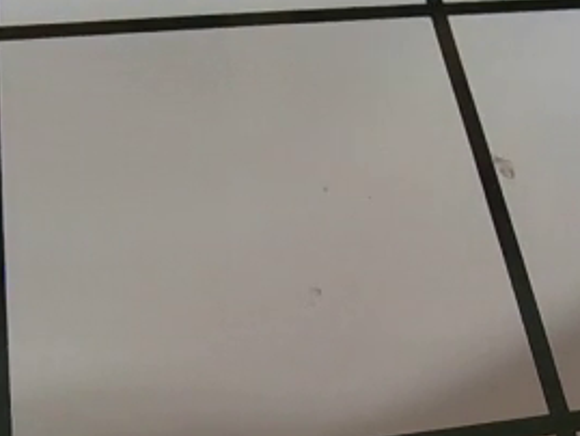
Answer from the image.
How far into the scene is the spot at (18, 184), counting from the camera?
0.17 m.
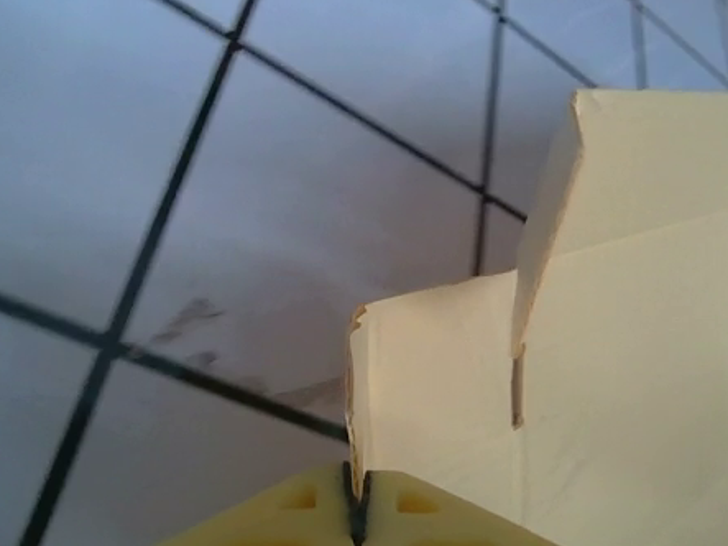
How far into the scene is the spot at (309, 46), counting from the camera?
0.21 m.
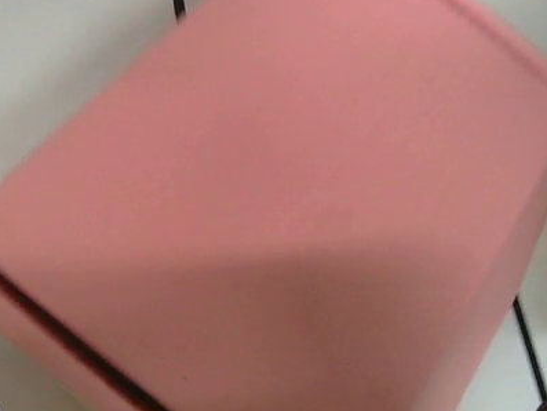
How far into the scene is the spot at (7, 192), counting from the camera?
0.11 m.
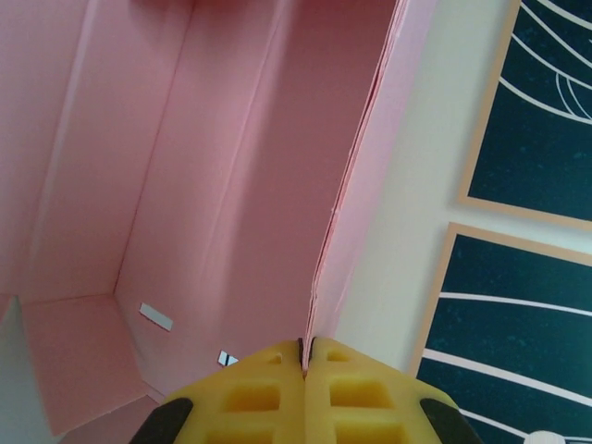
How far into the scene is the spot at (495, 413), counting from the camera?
0.39 m.
